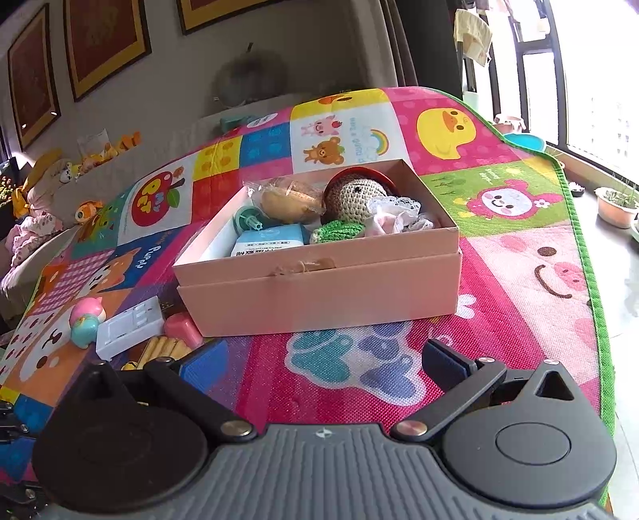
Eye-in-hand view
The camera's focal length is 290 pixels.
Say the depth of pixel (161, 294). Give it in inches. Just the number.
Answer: 12.0
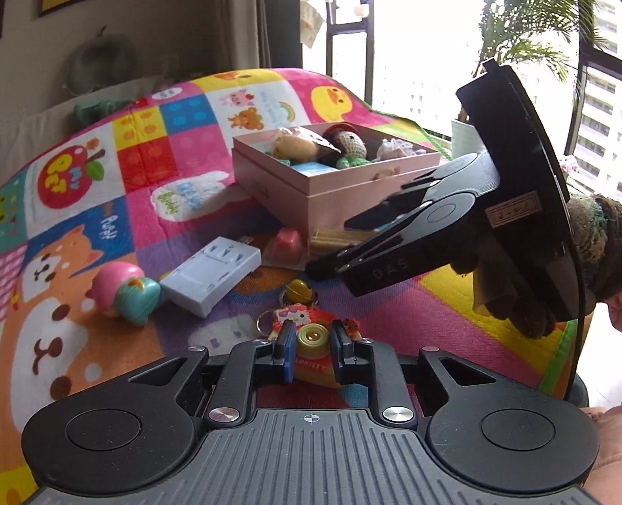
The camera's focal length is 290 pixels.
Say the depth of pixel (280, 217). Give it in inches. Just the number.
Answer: 12.3
